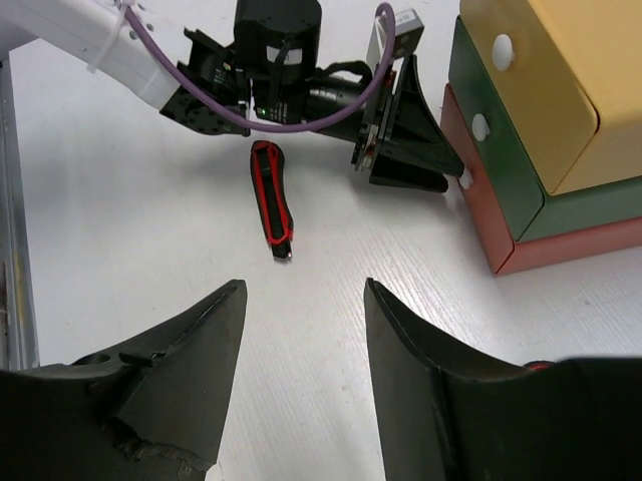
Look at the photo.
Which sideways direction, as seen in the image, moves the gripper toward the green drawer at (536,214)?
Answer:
Right
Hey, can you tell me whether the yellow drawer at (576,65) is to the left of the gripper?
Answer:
No
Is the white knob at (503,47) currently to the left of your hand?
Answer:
No
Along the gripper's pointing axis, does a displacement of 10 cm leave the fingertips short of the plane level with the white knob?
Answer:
Yes
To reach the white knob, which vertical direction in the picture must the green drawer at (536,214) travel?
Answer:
Up
